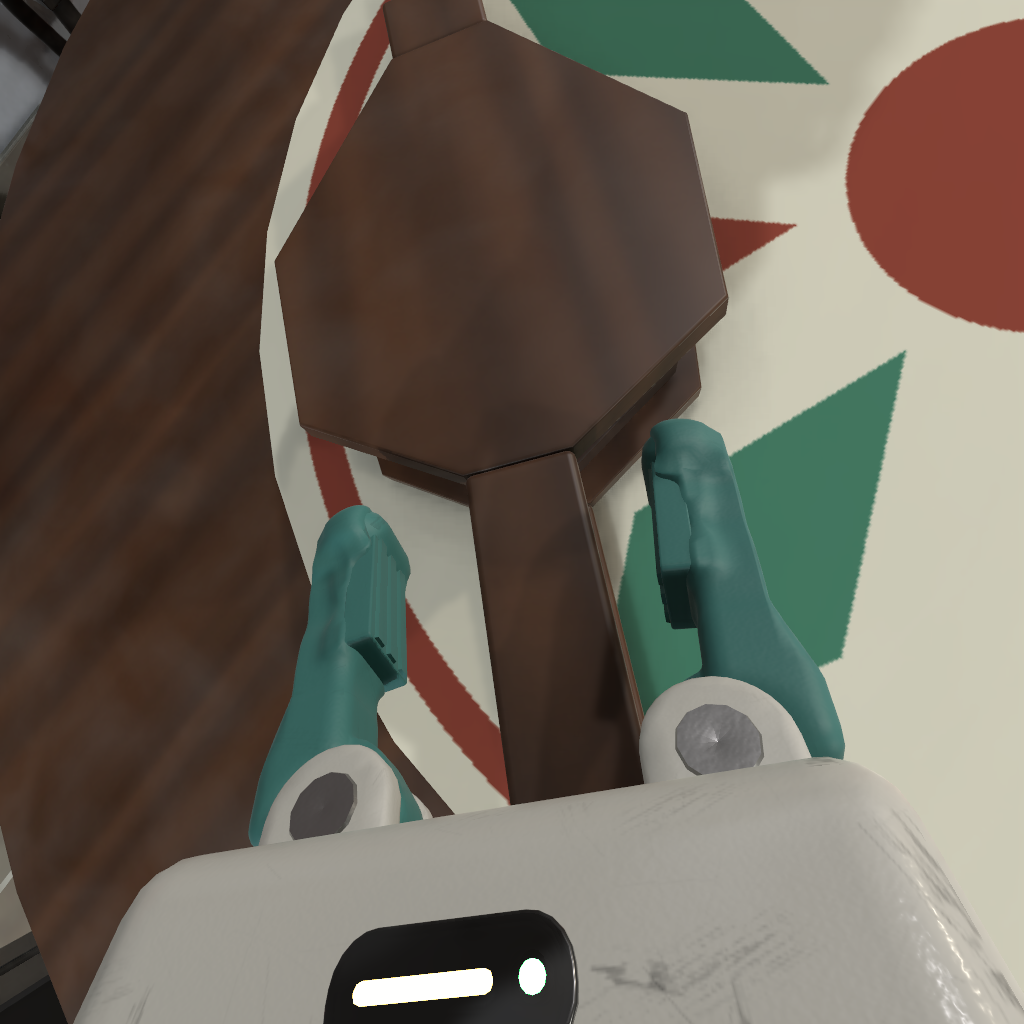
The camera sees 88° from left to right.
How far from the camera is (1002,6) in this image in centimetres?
19.2

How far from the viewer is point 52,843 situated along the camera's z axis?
0.216 metres

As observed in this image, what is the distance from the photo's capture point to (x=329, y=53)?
10.05 inches

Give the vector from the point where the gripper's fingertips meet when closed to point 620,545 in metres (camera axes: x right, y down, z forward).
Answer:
(0.037, 0.013, 0.065)

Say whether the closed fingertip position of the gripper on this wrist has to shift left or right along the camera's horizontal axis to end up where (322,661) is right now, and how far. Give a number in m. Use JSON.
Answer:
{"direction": "left", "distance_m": 0.034}

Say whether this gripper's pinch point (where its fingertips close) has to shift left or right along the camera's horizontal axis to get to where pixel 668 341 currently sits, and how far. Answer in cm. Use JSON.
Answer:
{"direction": "right", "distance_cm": 3.8}

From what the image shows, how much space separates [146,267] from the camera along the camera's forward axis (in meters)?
0.257

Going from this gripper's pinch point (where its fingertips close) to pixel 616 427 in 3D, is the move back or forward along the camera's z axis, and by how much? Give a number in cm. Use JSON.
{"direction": "forward", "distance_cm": 5.5}

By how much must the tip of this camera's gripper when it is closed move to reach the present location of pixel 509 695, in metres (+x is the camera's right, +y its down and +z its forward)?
(-0.002, 0.039, -0.013)

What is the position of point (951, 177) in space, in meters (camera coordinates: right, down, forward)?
(0.154, -0.117, 0.186)

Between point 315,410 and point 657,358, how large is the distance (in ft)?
0.310

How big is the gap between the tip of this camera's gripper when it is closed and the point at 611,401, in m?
0.035

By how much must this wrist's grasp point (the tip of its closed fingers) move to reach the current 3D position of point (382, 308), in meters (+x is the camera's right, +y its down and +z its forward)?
(-0.040, -0.060, 0.037)

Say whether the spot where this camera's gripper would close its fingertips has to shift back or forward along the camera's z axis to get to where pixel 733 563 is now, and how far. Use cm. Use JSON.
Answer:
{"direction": "back", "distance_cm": 4.2}

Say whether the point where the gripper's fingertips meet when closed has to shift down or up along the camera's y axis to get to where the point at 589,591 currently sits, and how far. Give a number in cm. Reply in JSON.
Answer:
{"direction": "down", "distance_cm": 1.9}

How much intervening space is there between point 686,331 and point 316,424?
0.102 m

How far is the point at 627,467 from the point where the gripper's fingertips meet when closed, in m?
0.077

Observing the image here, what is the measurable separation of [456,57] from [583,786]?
0.245 meters

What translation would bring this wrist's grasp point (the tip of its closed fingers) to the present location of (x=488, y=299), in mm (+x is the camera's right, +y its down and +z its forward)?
(-8, -59, 28)

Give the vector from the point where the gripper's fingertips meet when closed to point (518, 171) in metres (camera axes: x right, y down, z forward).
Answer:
(0.001, -0.106, 0.044)
